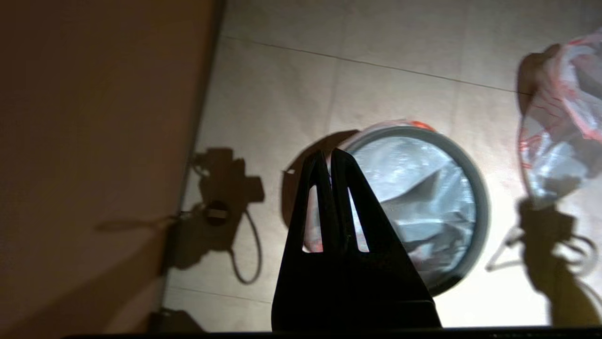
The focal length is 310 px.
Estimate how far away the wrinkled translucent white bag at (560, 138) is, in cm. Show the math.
Real size ≈ 32.9 cm
Endpoints: (560, 49), (560, 197)
Apparent size = 197 - 49 = 148 px
Distance = focal length × real size / apparent size = 310 × 32.9 / 148 = 68.9 cm
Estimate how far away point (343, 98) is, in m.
0.76
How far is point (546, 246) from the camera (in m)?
0.73
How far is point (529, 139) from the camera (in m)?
0.73
